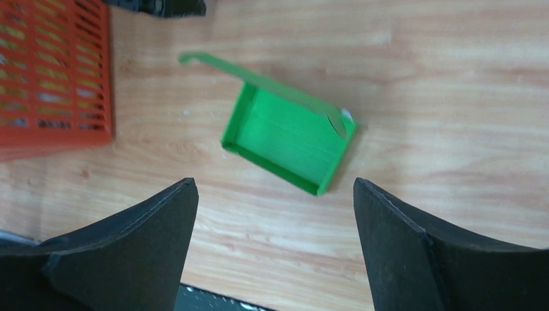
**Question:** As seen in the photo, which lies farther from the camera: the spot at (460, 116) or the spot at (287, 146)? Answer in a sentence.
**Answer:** Between the spot at (460, 116) and the spot at (287, 146), the object deeper in the scene is the spot at (287, 146).

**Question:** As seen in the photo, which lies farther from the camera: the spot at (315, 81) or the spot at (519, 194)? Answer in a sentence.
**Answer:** Between the spot at (315, 81) and the spot at (519, 194), the object deeper in the scene is the spot at (315, 81).

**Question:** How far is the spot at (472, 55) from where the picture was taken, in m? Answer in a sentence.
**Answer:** Looking through the camera, the spot at (472, 55) is about 0.27 m away.

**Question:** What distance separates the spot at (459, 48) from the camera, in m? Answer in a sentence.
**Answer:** Along the camera's viewing axis, the spot at (459, 48) is 0.27 m out.

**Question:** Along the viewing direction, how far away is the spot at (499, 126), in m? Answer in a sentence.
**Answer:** The estimated depth of the spot at (499, 126) from the camera is 0.26 m.

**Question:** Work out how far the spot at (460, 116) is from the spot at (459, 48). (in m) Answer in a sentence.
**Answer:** Measured point to point, the spot at (460, 116) and the spot at (459, 48) are 0.06 m apart.

